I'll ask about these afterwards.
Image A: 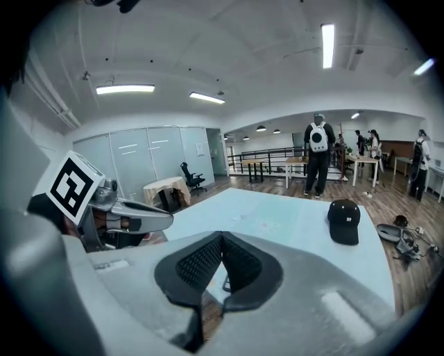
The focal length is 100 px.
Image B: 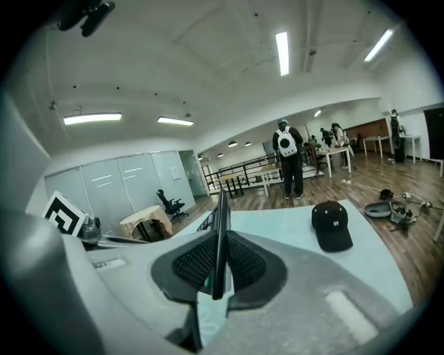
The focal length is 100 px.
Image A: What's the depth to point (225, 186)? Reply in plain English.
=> Roughly 3.59 m from the viewpoint.
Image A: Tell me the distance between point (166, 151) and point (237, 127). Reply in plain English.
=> approx 2.96 m
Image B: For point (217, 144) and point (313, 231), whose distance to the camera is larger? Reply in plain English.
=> Farther: point (217, 144)
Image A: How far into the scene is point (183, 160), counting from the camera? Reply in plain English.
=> Estimated at 3.38 m.
